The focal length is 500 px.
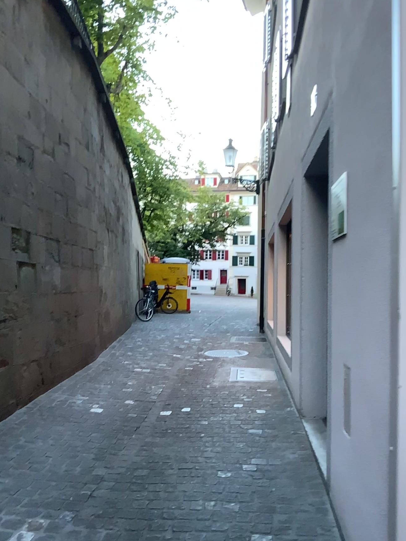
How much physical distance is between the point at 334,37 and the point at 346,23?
14.2 inches

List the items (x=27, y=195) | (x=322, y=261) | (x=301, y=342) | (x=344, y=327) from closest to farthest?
(x=344, y=327), (x=322, y=261), (x=301, y=342), (x=27, y=195)

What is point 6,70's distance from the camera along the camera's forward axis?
4500 mm

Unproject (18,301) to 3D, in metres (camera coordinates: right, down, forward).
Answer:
(-1.70, 0.29, 4.58)

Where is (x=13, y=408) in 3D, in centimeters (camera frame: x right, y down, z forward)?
(-164, 119, 431)

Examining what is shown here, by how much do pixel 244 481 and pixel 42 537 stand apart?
3.90 feet

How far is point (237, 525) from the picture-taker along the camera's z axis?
249 cm

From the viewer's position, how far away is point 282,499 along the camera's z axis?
2757mm

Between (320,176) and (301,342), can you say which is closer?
(320,176)

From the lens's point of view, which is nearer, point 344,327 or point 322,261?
point 344,327

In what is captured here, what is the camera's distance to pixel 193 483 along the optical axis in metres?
2.99

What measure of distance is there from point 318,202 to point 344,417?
6.99 ft

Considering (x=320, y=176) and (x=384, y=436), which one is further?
(x=320, y=176)

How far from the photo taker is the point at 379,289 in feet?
5.62

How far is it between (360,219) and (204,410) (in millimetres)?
2920

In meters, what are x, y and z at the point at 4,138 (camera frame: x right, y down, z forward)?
(-1.76, -1.17, 4.39)

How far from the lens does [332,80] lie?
8.78 ft

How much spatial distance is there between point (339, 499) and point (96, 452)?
1769mm

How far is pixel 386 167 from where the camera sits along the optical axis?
162 cm

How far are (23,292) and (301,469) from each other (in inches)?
117

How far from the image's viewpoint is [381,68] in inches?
68.2

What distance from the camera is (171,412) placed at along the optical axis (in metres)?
4.43

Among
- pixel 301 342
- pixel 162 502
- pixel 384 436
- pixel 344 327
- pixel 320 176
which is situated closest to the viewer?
pixel 384 436
